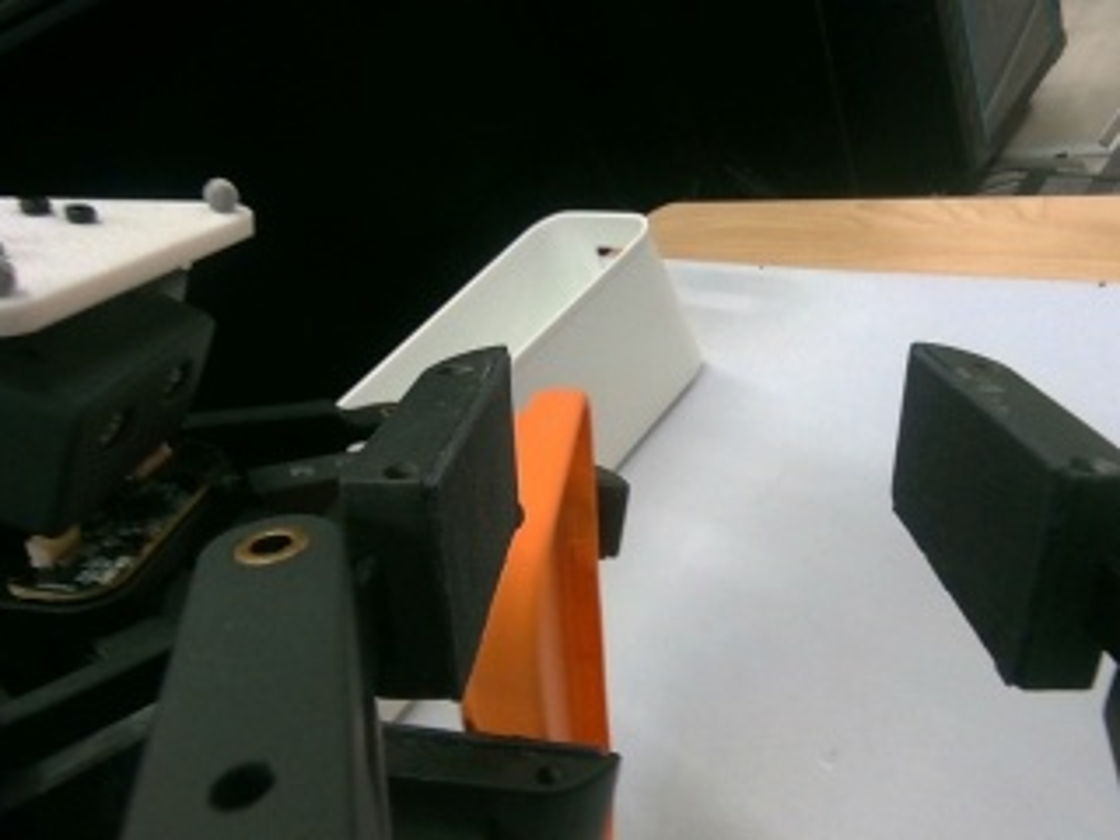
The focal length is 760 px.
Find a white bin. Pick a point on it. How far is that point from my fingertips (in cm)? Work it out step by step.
Where the fingertips would meet: at (713, 464), depth ≈ 11.2 cm
White bin: at (533, 295), depth ≈ 44.8 cm
Ahead = object depth - fingertip depth = 44.8 - 11.2 = 33.6 cm
Right of the fingertips ≈ -7.9 cm
Down from the fingertips ≈ -7.9 cm
Total distance = √(ahead² + right² + down²) = √(33.6² + (-7.9)² + (-7.9)²) = 35.4 cm
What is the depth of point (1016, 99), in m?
1.733
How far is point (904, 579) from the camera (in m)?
0.288
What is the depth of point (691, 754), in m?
0.275
